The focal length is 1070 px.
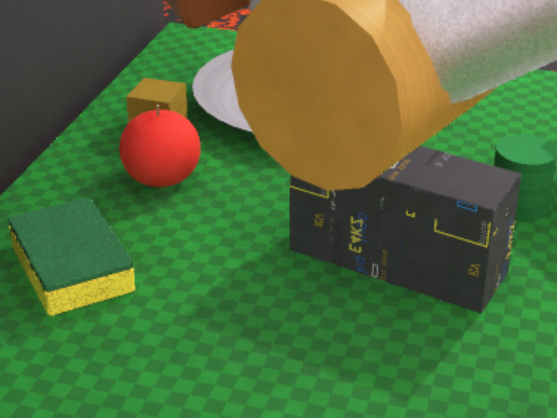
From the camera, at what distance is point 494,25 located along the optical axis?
0.492 metres

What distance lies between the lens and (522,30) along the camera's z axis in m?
0.491

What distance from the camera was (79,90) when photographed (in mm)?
1126

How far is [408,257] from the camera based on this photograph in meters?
0.845

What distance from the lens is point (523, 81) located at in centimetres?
118.0

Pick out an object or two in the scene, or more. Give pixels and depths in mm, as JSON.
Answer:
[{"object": "sponge", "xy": [71, 256], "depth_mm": 850}, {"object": "cylinder", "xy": [534, 172], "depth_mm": 916}, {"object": "box", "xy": [415, 226], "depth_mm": 826}]
